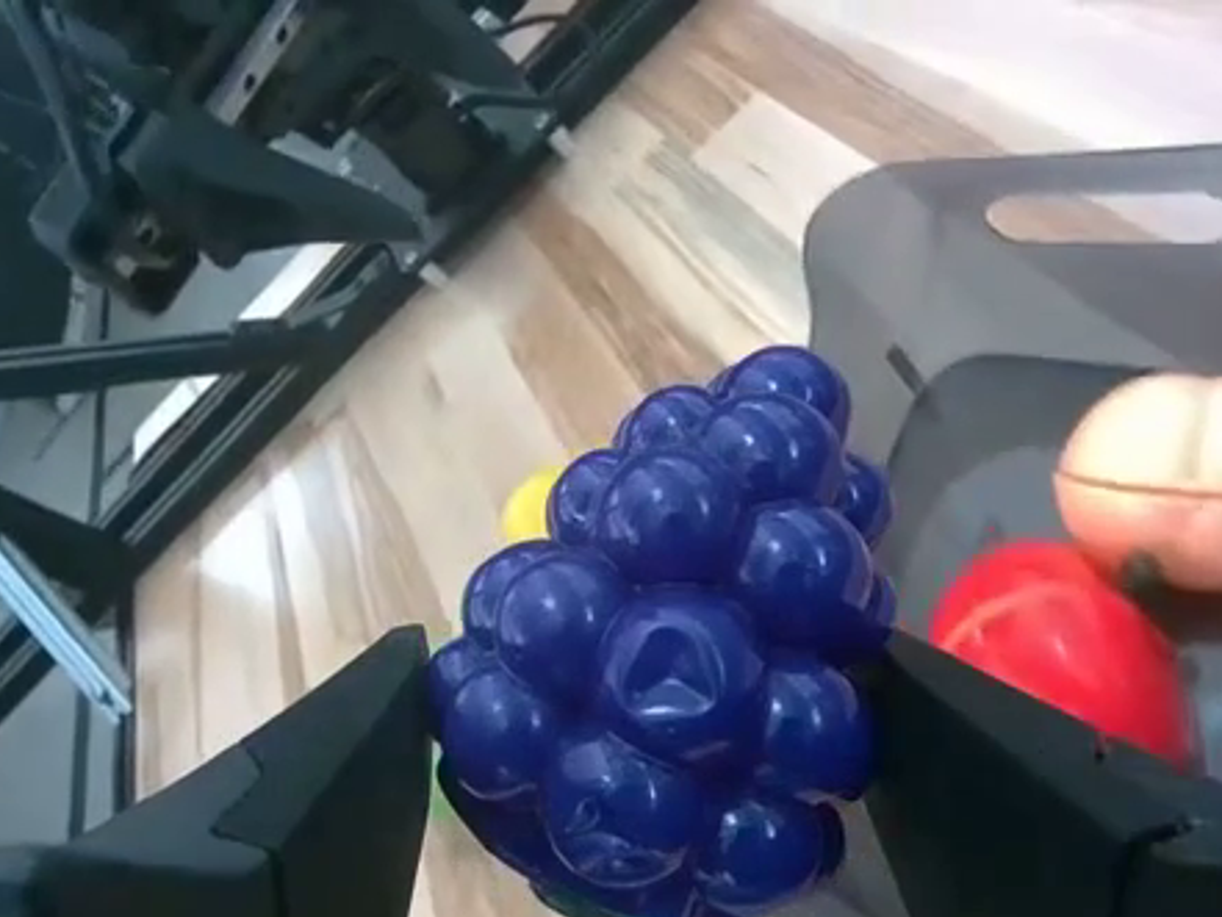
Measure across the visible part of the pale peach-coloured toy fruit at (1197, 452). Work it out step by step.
True size ≈ 4.9 cm
Endpoints: (1188, 591), (1202, 378)
Apparent size = sqrt((1202 - 1188)^2 + (591 - 378)^2) = 213 px
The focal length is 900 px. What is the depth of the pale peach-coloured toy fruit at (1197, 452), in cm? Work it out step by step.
Distance = focal length * true size / apparent size = 900 * 4.9 / 213 = 20.7 cm
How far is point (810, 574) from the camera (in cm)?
8.4
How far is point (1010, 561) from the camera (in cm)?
21.3
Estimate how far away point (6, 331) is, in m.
3.556
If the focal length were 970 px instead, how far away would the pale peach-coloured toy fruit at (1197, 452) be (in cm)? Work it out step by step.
Distance = focal length * true size / apparent size = 970 * 4.9 / 213 = 22.3 cm
